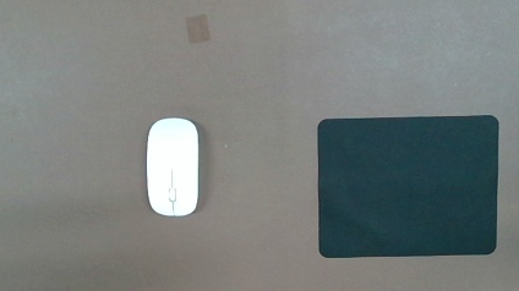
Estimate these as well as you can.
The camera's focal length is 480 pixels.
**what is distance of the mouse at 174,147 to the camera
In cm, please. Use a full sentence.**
Relative to the camera, the mouse at 174,147 sits at a depth of 53.8 cm.

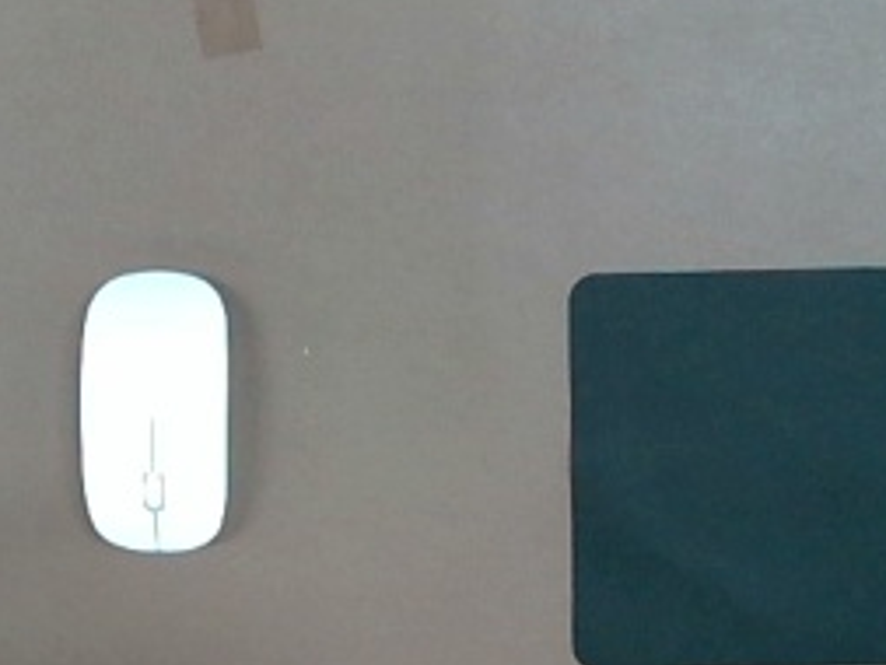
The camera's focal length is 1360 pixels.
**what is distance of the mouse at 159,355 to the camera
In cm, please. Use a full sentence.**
Relative to the camera, the mouse at 159,355 sits at a depth of 53.8 cm.

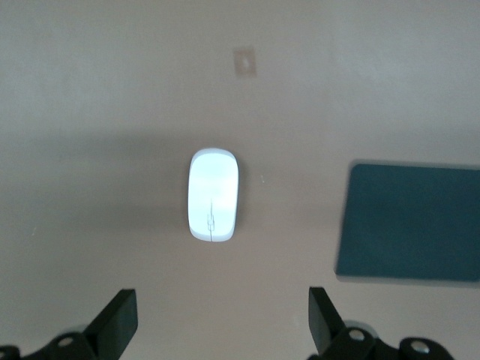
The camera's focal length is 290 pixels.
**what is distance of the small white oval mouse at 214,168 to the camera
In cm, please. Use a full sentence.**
Relative to the camera, the small white oval mouse at 214,168 sits at a depth of 34.7 cm.

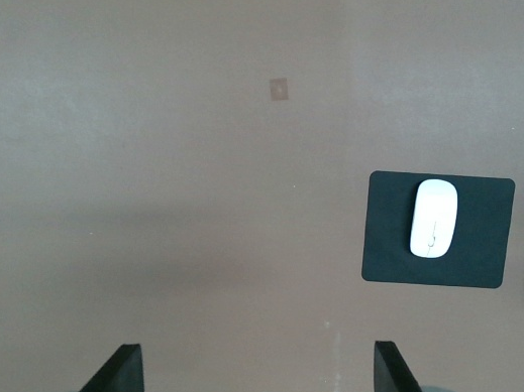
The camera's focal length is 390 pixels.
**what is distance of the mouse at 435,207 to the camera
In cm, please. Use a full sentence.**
Relative to the camera, the mouse at 435,207 sits at a depth of 54.5 cm.

